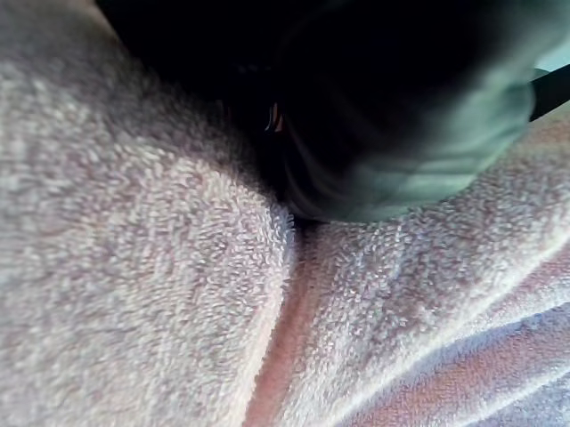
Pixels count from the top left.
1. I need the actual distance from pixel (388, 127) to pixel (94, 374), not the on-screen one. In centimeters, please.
I'd say 10.3 cm.
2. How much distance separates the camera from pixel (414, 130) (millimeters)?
About 63 mm.
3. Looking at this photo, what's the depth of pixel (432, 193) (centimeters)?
Roughly 8.5 cm.
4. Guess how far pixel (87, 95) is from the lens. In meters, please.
Somewhere near 0.075 m.
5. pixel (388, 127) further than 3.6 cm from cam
Yes.
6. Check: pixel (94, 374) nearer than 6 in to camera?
Yes.
